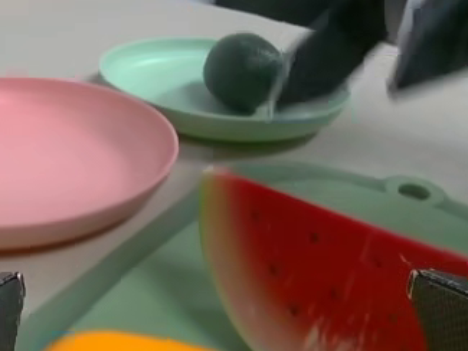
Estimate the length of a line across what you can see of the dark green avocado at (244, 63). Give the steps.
Actual span ≈ 5.2 cm
Endpoints: (224, 104), (258, 36)
Apparent span = √((258 - 224)² + (104 - 36)²) = 76 px
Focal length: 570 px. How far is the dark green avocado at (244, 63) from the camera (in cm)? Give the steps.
Distance from the camera = focal length × actual span / apparent span = 570 × 5.2 / 76 = 39.0 cm
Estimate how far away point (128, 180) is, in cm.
31.9
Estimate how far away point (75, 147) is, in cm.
35.0
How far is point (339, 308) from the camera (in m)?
0.191
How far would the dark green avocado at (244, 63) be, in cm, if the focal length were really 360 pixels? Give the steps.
Distance from the camera = focal length × actual span / apparent span = 360 × 5.2 / 76 = 24.6 cm
